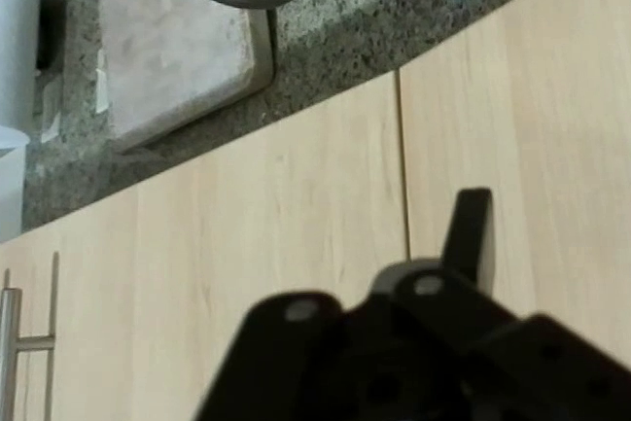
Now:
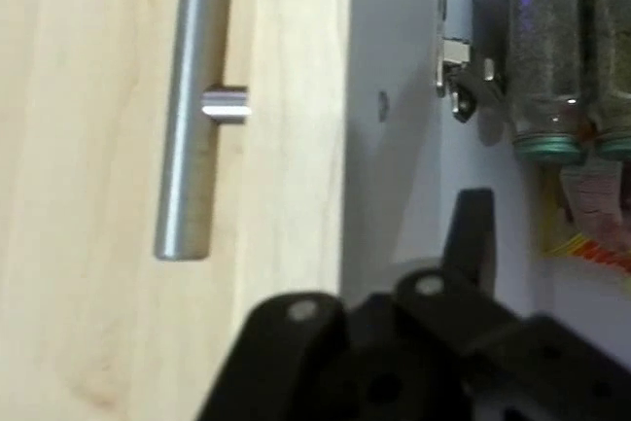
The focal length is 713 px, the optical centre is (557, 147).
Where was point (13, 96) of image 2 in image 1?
[124, 401]
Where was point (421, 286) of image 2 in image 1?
on the gripper
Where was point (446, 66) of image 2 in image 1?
hidden
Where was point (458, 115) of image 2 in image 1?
hidden
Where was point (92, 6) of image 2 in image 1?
[168, 298]
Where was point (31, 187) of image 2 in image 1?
out of view
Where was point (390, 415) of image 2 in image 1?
on the gripper
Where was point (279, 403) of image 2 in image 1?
on the gripper
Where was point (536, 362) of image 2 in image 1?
on the gripper
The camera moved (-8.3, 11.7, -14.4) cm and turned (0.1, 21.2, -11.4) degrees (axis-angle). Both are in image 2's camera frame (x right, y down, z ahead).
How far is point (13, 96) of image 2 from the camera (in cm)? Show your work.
Same point in image 1: (124, 401)
Lens distortion: small
Without the rotation = (124, 401) rotated by (-0.1, -21.2, 11.4) degrees = (-442, 348)
Disparity in x = -442 - 13 = -455 px
Pixels from centre = -442 - 557 = -999 px
Depth = (focal length × move right - pixels from centre × move ahead) / disparity = (713 × (-8.3) - (-999) × (-14.4)) / (-455) = (-5917.9 - 14385.6) / (-455) = -20303.5 / (-455) = 44.6 cm
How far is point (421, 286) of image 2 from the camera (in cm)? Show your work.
Same point in image 1: it moves with the camera, so can't triangulate
Depth ≈ 11.3 cm
